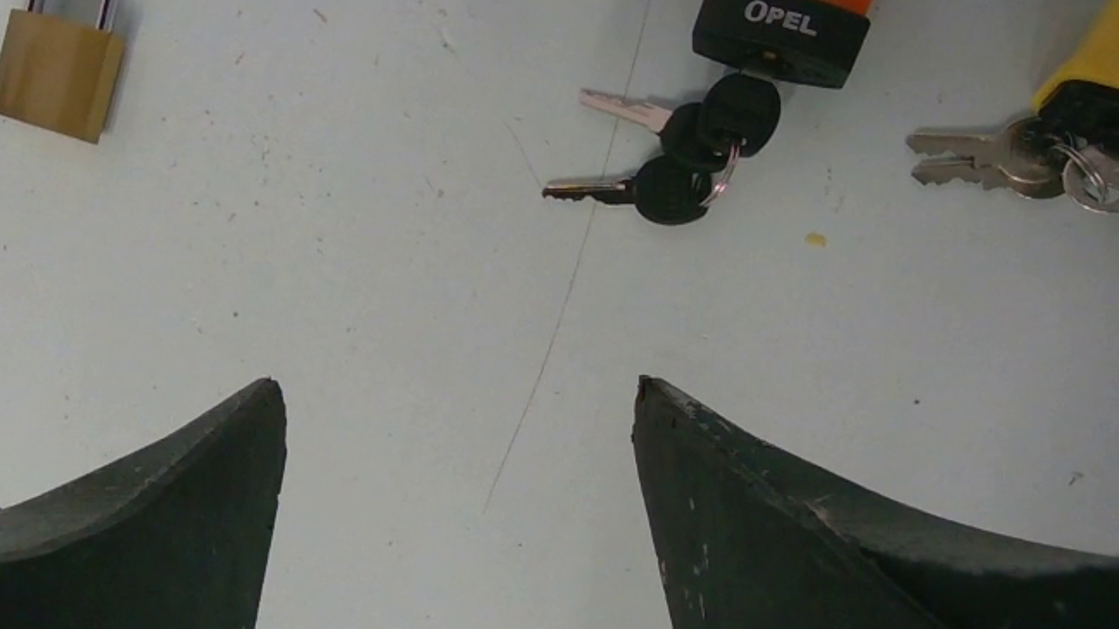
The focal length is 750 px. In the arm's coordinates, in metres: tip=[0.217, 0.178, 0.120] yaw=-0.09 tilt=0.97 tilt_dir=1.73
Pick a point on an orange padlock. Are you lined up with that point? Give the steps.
Orange padlock: at (783, 11)
Where the gripper would land if it went straight down: (568, 372)
Offset right in the picture ≈ 0.067 m
Offset up in the picture ≈ 0.102 m
Picture right, in the arm's axes = (cos(yaw), sin(yaw)) = (cos(-0.09), sin(-0.09)) = (0.996, -0.090)
Picture up, in the arm's axes = (-sin(yaw), cos(yaw)) = (0.090, 0.996)
Move = offset right · picture right + offset up · picture up = 0.067 · (0.996, -0.090) + 0.102 · (0.090, 0.996) = (0.076, 0.096) m
Target = tip + move = (0.217, 0.178) + (0.076, 0.096) = (0.293, 0.274) m
Length of the move = √(0.076² + 0.096²) = 0.122 m
Lined up (within 0.02 m)? 0.122 ≥ 0.02, so no
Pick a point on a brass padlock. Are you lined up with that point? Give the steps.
Brass padlock: at (61, 54)
Where the gripper would land if it went straight down: (568, 372)
Offset right in the picture ≈ -0.201 m
Offset up in the picture ≈ 0.126 m
Picture right, in the arm's axes = (cos(yaw), sin(yaw)) = (cos(-0.09), sin(-0.09)) = (0.996, -0.090)
Picture up, in the arm's axes = (-sin(yaw), cos(yaw)) = (0.090, 0.996)
Move = offset right · picture right + offset up · picture up = -0.201 · (0.996, -0.090) + 0.126 · (0.090, 0.996) = (-0.189, 0.144) m
Target = tip + move = (0.217, 0.178) + (-0.189, 0.144) = (0.028, 0.322) m
Length of the move = √((-0.189)² + 0.144²) = 0.238 m
Lined up (within 0.02 m)? 0.238 ≥ 0.02, so no
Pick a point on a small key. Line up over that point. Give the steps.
Small key: at (667, 190)
Where the gripper would land if it went straight down: (568, 372)
Offset right in the picture ≈ 0.033 m
Offset up in the picture ≈ 0.057 m
Picture right, in the arm's axes = (cos(yaw), sin(yaw)) = (cos(-0.09), sin(-0.09)) = (0.996, -0.090)
Picture up, in the arm's axes = (-sin(yaw), cos(yaw)) = (0.090, 0.996)
Move = offset right · picture right + offset up · picture up = 0.033 · (0.996, -0.090) + 0.057 · (0.090, 0.996) = (0.038, 0.054) m
Target = tip + move = (0.217, 0.178) + (0.038, 0.054) = (0.255, 0.232) m
Length of the move = √(0.038² + 0.054²) = 0.066 m
Lined up before the move (within 0.02 m)? 0.066 ≥ 0.02, so no
